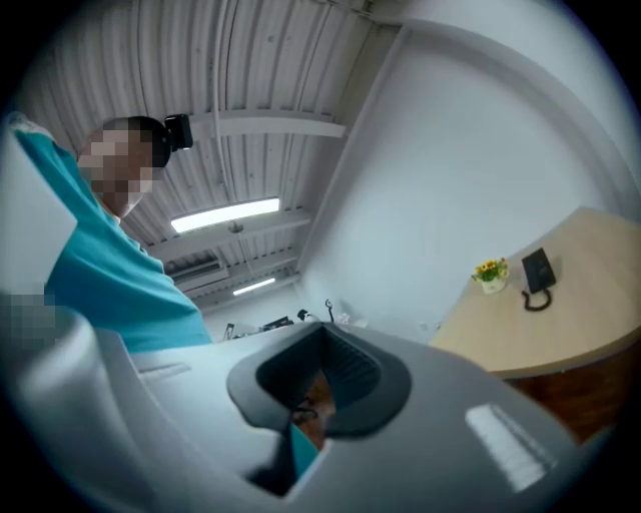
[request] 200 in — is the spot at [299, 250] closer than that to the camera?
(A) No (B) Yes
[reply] (B) Yes
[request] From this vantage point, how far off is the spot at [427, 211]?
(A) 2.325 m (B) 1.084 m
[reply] (B) 1.084 m
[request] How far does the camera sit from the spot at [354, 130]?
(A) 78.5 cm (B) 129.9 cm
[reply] (B) 129.9 cm
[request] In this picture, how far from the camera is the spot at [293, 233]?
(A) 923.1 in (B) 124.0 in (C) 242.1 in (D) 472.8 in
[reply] (B) 124.0 in
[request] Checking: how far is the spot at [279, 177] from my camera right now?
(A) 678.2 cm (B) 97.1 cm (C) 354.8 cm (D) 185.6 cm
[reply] (D) 185.6 cm
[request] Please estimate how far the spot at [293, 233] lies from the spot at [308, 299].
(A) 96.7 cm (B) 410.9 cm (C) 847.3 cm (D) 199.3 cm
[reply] (D) 199.3 cm
